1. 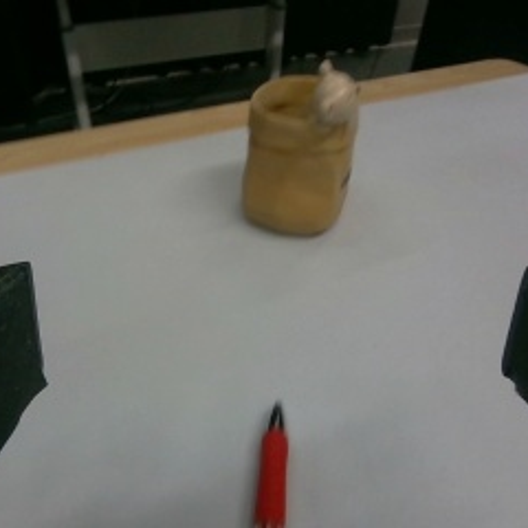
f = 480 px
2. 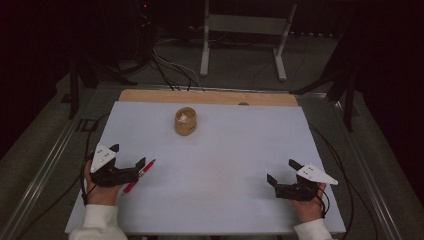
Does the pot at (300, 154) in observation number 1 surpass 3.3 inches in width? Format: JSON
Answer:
{"result": false}
